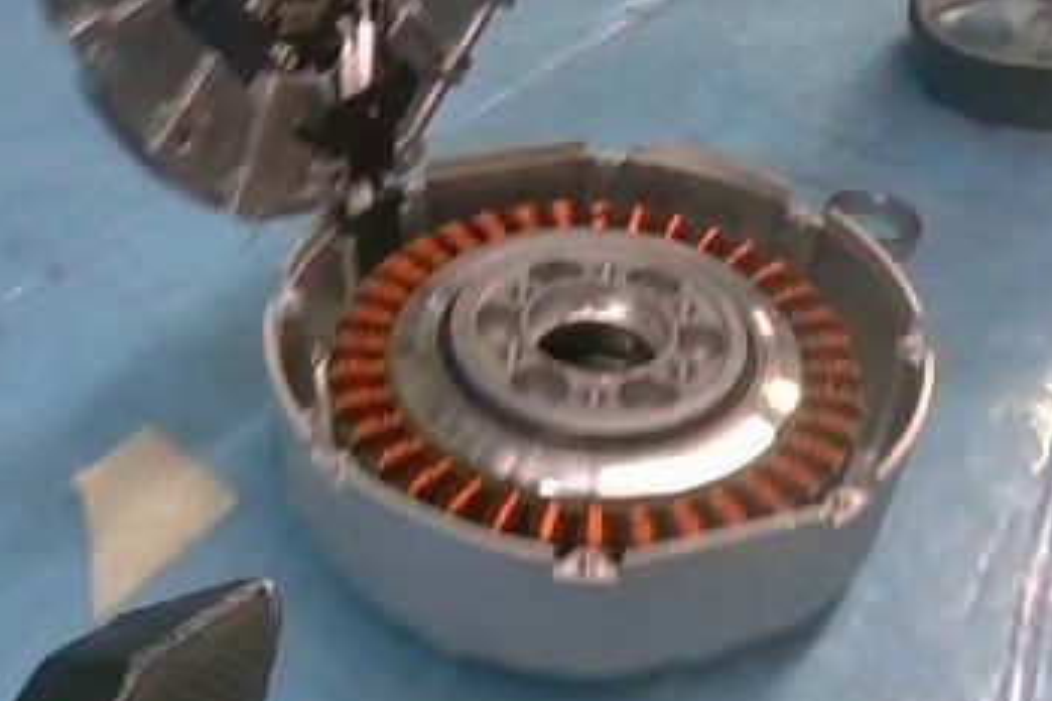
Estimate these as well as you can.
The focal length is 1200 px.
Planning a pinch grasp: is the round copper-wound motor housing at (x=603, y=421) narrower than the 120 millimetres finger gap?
Yep.
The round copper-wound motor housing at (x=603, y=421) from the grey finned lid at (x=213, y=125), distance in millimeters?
About 65 millimetres.
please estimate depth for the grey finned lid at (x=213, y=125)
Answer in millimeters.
About 159 millimetres.
